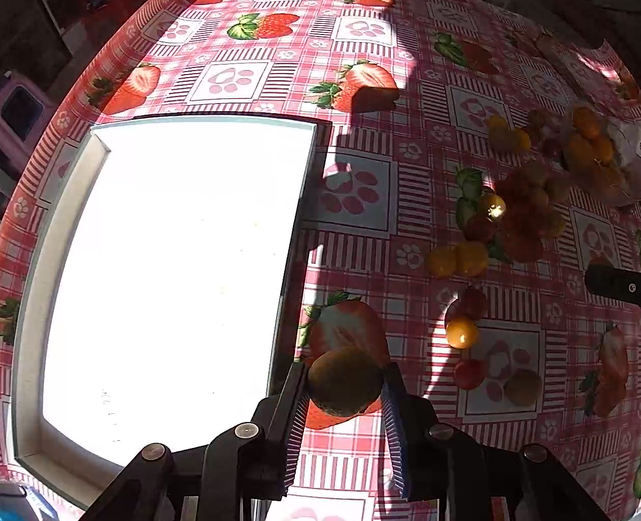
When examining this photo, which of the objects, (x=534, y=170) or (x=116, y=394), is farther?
(x=534, y=170)

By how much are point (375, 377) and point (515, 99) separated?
35.2 cm

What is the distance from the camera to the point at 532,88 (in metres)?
0.29

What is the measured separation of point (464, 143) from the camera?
24.7 cm

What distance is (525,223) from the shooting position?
0.22 metres

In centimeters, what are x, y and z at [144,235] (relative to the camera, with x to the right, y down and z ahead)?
(-13.2, -2.1, 20.9)

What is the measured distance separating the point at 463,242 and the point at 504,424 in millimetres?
134

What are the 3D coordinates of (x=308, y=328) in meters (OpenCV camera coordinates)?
(-0.008, 0.043, 0.194)

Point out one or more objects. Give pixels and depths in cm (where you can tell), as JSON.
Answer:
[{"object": "white tray", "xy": [28, 331]}, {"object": "small brown kiwi", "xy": [345, 379], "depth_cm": 10.6}]

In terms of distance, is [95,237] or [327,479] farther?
[95,237]

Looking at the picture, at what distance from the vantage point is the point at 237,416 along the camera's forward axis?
0.564 feet

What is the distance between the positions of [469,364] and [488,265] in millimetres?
79

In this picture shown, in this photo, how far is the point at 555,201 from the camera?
0.22m

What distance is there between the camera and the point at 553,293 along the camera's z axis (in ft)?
0.67

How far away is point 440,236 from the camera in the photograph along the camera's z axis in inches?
8.50

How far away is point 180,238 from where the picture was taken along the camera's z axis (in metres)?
0.21

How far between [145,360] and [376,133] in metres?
0.25

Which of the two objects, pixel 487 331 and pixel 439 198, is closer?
pixel 487 331
